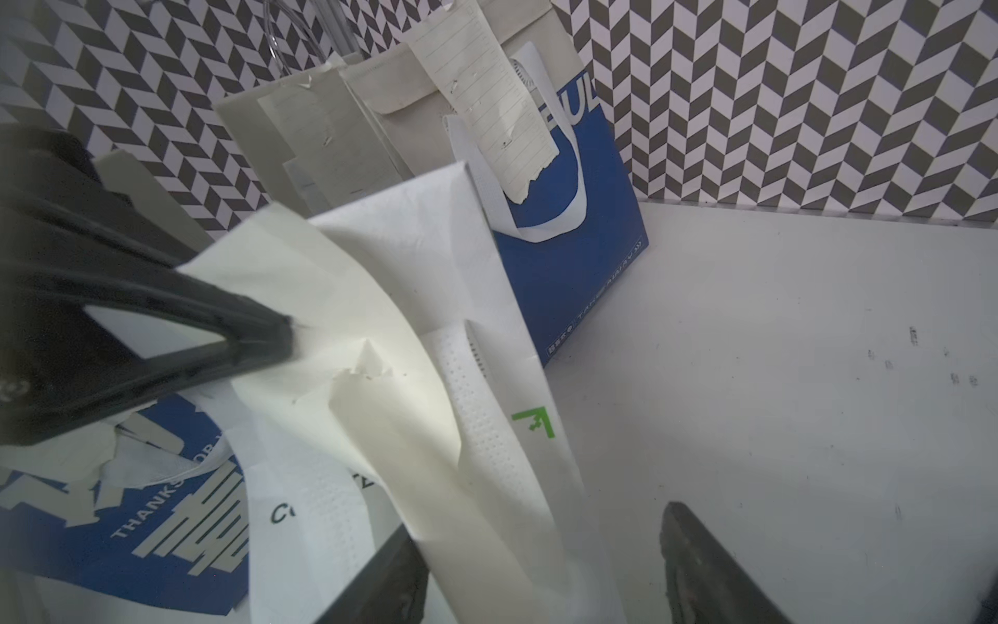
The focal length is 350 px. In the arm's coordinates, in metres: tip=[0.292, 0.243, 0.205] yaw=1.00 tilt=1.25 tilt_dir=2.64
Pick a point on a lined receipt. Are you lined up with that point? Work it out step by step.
Lined receipt: pixel (487, 108)
Where the gripper would land, going straight down: (588, 622)
Gap right in the image ~ -0.029 m
Gap up in the image ~ 0.288 m
Image right, in the arm's axes = (cos(yaw), sin(yaw)) = (cos(1.00), sin(1.00)) = (0.540, 0.841)
Image up, in the arm's axes = (-sin(yaw), cos(yaw)) = (-0.841, 0.540)
Move = gap right * image right + gap up * image up = -0.029 * (0.540, 0.841) + 0.288 * (-0.841, 0.540) = (-0.258, 0.131) m
New position = tip + move = (0.292, 0.243) + (-0.258, 0.131) = (0.034, 0.374) m
Distance to move = sqrt((-0.258)**2 + 0.131**2) = 0.289 m
Lined up (within 0.02 m)? 0.289 >= 0.02, so no
